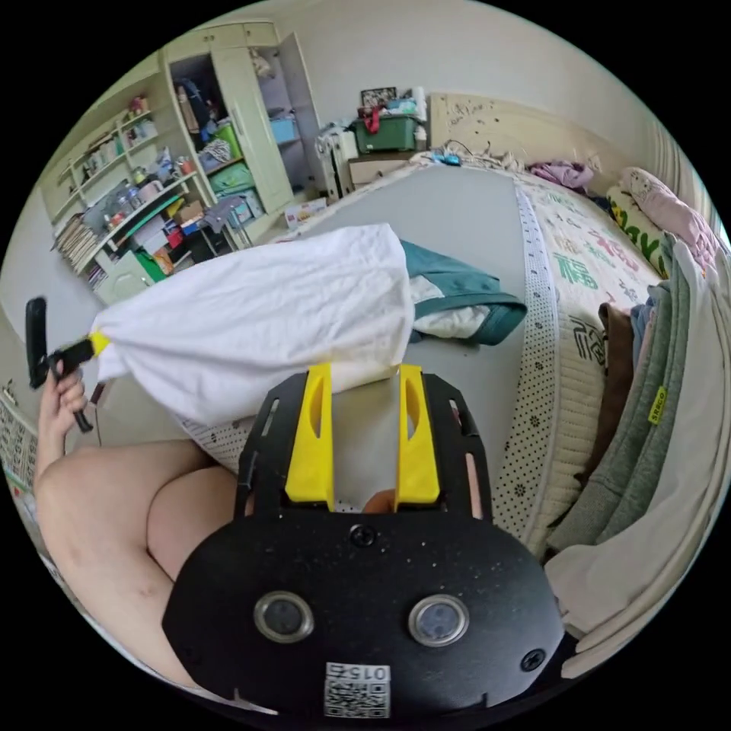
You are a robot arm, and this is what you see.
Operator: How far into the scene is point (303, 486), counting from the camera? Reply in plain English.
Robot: From the lens, point (303, 486) is about 6cm away.
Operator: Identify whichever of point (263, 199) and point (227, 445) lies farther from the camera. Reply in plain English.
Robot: As for point (263, 199) and point (227, 445), the farther away is point (263, 199).
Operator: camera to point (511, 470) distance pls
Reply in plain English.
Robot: Point (511, 470) appears at a camera distance of 15cm.
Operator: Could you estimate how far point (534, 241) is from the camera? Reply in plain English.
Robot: The camera is separated from point (534, 241) by 33cm.
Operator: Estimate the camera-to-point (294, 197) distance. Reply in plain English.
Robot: In camera coordinates, point (294, 197) has a depth of 195cm.
